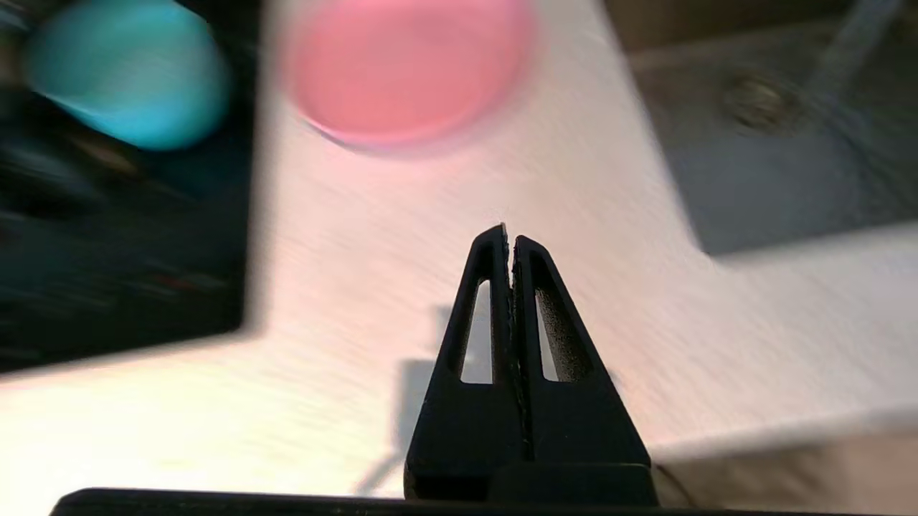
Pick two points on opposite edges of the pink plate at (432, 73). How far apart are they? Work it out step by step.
Actual size ≈ 18.1 cm
Opposite edges: (290, 73), (521, 73)
Size in pixels = 521 - 290 = 231 px
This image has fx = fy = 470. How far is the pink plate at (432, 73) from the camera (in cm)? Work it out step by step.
Distance = focal length * actual size / size in pixels = 470 * 18.1 / 231 = 36.8 cm
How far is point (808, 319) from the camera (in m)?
0.270
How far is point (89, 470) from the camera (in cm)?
27.7
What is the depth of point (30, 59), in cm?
42.2
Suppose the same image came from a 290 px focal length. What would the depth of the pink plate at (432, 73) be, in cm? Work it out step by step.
Distance = focal length * actual size / size in pixels = 290 * 18.1 / 231 = 22.7 cm
